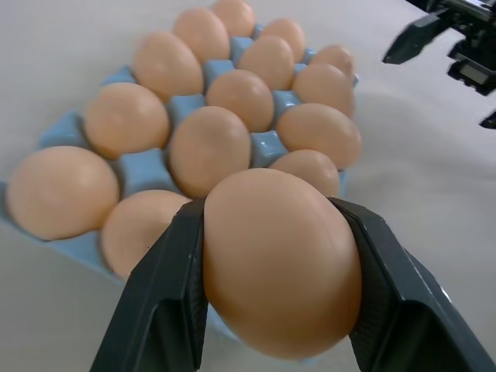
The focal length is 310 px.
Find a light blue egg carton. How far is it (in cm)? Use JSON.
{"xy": [140, 170], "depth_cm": 13.7}
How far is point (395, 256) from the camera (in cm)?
6.5
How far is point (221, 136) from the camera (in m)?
0.144
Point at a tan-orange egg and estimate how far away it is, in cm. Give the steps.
Pixel: (166, 66)
Edge pixels: (140, 46), (201, 92)
Apparent size = √((201 - 140)² + (92 - 46)²) = 76 px
True size ≈ 4.2 cm
Depth = focal length · true size / apparent size = 310 · 4.2 / 76 = 17.1 cm
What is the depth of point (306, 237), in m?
0.068
